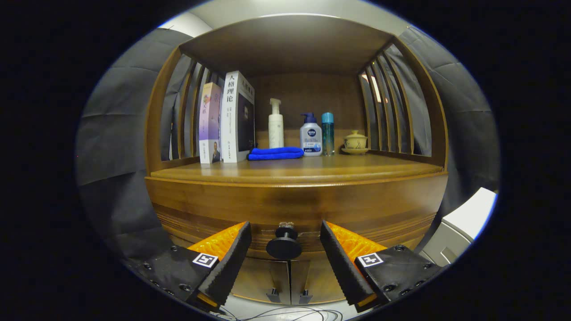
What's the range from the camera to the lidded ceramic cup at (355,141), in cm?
38.9 centimeters.
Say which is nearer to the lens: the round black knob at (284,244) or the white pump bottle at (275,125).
The round black knob.
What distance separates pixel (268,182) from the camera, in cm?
16.5 centimeters.
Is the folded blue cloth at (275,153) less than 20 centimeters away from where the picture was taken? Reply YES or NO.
NO.
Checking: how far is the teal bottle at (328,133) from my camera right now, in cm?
39.7 centimeters.
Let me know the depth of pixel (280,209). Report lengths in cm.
16.3 centimeters.
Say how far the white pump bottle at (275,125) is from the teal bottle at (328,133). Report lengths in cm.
15.0 centimeters.
